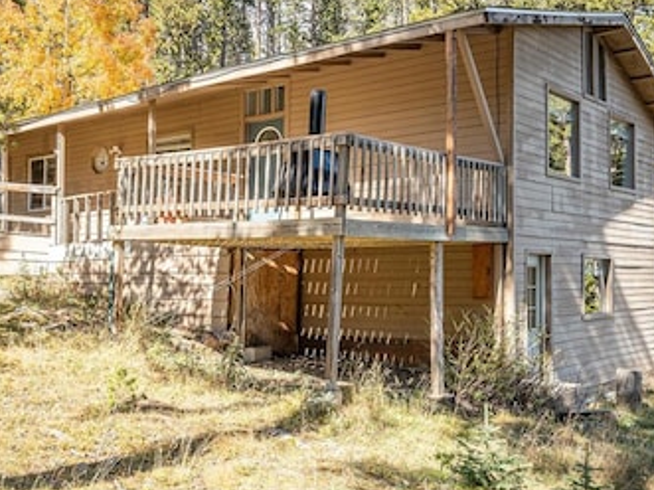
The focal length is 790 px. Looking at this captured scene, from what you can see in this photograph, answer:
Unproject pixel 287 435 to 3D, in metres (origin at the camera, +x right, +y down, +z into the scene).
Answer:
(-0.43, 2.02, 8.58)

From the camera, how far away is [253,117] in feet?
53.4

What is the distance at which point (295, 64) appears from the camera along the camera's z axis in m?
12.9

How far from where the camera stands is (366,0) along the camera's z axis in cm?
3207

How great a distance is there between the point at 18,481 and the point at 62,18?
1936 cm

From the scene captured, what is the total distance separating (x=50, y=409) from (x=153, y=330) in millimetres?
5418

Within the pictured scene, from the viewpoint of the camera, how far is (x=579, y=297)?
15.1 m

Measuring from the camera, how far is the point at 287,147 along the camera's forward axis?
410 inches

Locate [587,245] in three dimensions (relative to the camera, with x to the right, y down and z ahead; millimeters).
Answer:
(4984, -10, 15681)

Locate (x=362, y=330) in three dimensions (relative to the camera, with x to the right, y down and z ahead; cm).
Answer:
(64, 158, 1497)

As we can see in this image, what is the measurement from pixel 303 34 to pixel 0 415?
103ft

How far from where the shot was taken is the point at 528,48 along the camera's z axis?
1360cm

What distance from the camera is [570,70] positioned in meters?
15.0

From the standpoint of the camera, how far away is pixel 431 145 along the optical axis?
1363cm

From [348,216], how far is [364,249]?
16.2ft

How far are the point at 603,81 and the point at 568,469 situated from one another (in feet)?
31.8

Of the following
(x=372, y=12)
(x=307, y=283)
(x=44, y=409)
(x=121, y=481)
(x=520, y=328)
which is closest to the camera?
(x=121, y=481)

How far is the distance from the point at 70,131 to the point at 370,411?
47.4 feet

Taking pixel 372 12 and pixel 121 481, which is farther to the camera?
pixel 372 12

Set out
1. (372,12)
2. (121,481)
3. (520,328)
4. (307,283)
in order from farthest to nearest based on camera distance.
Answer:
(372,12)
(307,283)
(520,328)
(121,481)

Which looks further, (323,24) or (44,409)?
(323,24)

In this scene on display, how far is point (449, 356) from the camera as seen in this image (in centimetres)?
1345

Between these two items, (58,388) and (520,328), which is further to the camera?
(520,328)
